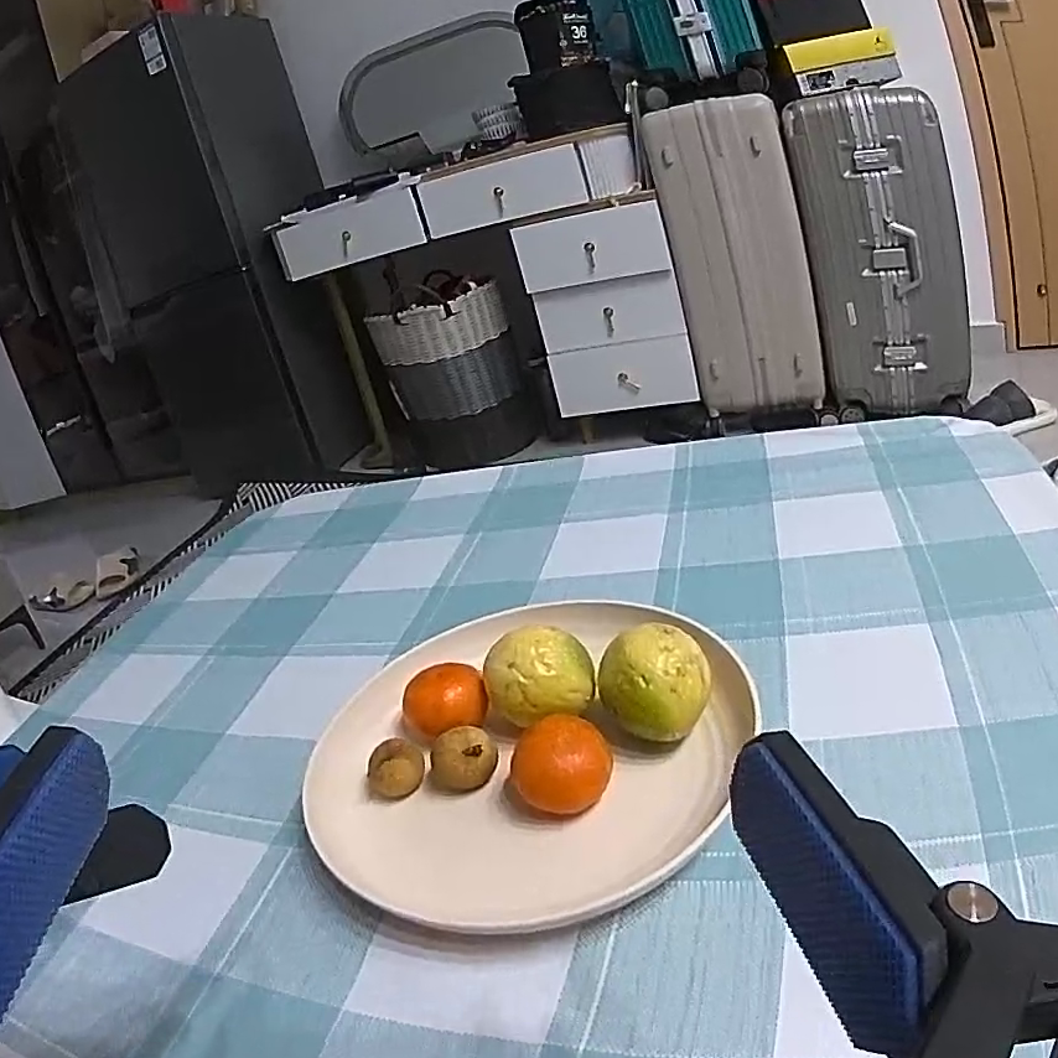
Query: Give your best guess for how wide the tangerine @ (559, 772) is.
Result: 1.5 in
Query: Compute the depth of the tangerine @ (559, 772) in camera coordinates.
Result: 11.1 in
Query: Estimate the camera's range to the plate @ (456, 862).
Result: 11.3 in
